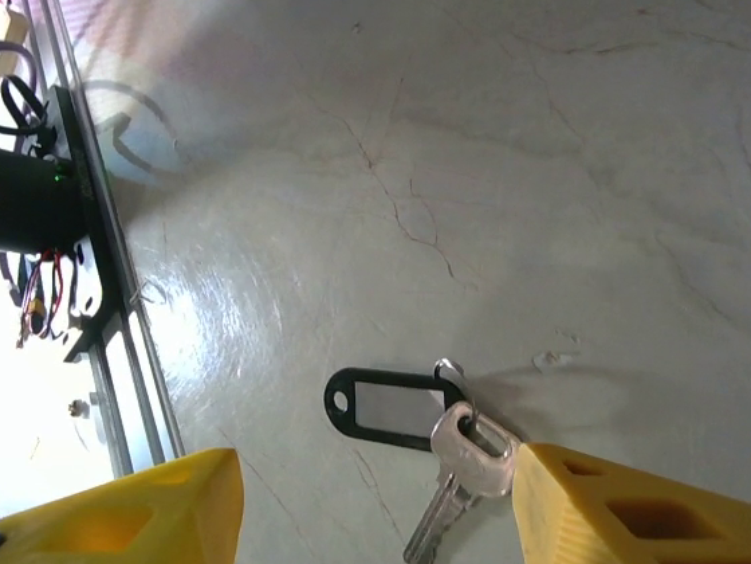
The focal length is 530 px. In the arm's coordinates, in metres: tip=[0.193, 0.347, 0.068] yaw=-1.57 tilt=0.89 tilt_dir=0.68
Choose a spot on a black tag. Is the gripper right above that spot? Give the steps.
Black tag: pixel (381, 407)
Where the gripper would land: (512, 442)
Gap right in the image: about -0.042 m
Gap up in the image: about 0.008 m
Image right, in the arm's axes = (cos(yaw), sin(yaw)) = (cos(-1.57), sin(-1.57)) = (0.001, -1.000)
Image up, in the arm's axes = (-sin(yaw), cos(yaw)) = (1.000, 0.001)
Move = gap right * image right + gap up * image up = -0.042 * (0.001, -1.000) + 0.008 * (1.000, 0.001) = (0.008, 0.042) m
New position = tip + move = (0.193, 0.347) + (0.008, 0.042) = (0.201, 0.389) m
Length of the move = sqrt(0.008^2 + 0.042^2) = 0.043 m
Lined up (within 0.02 m)? 0.043 >= 0.02, so no
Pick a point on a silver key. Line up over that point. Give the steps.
Silver key: pixel (461, 480)
Where the gripper would land: (512, 442)
Gap right in the image: about -0.016 m
Gap up in the image: about -0.011 m
Image right, in the arm's axes = (cos(yaw), sin(yaw)) = (cos(-1.57), sin(-1.57)) = (0.001, -1.000)
Image up, in the arm's axes = (-sin(yaw), cos(yaw)) = (1.000, 0.001)
Move = gap right * image right + gap up * image up = -0.016 * (0.001, -1.000) + (-0.011) * (1.000, 0.001) = (-0.011, 0.016) m
New position = tip + move = (0.193, 0.347) + (-0.011, 0.016) = (0.182, 0.363) m
Length of the move = sqrt((-0.011)^2 + 0.016^2) = 0.019 m
Lined up before moving (within 0.02 m)? 0.019 < 0.02, so yes
